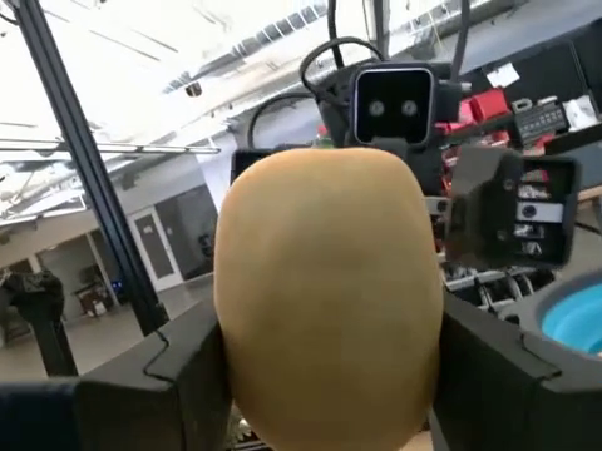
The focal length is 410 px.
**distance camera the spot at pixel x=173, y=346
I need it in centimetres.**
6.7 centimetres.

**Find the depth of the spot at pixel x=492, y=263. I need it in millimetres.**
202 millimetres.

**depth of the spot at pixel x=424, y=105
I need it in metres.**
0.235 metres.

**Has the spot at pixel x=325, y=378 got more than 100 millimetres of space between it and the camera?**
Nope.

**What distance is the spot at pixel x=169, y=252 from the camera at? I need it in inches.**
192.4 inches.

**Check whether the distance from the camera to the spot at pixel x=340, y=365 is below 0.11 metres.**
Yep.

